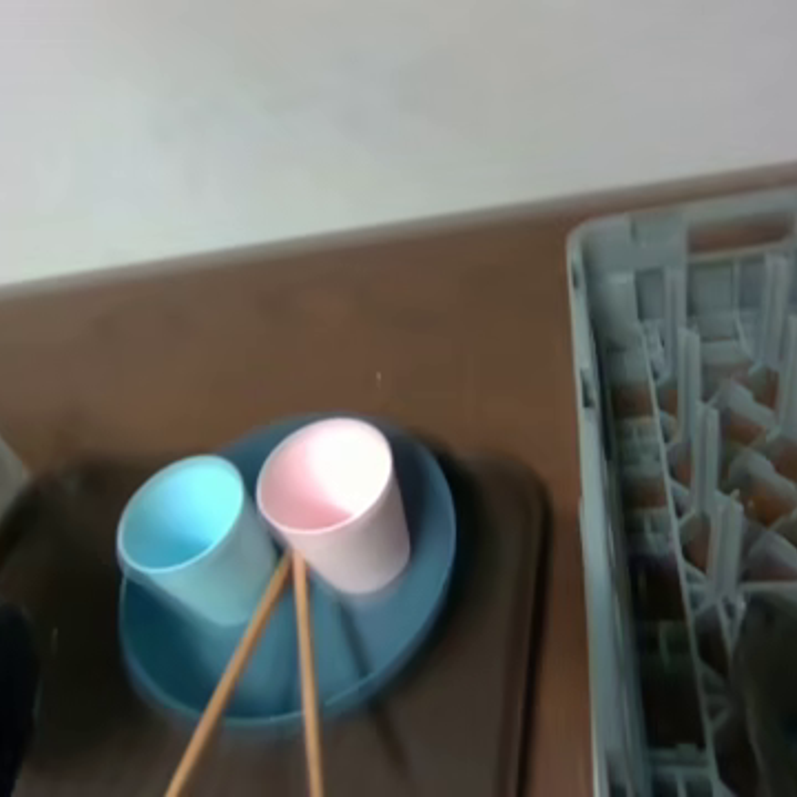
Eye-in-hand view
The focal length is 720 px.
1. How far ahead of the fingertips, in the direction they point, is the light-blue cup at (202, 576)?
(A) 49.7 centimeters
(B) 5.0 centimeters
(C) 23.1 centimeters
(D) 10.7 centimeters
(C) 23.1 centimeters
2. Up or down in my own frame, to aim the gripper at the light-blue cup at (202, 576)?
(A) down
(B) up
(A) down
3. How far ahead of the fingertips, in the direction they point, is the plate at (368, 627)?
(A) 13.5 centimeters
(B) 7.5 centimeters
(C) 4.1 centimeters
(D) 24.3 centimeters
(D) 24.3 centimeters
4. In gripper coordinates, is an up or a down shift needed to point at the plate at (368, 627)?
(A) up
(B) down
(B) down
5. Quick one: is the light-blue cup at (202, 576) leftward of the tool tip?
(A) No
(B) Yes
(B) Yes
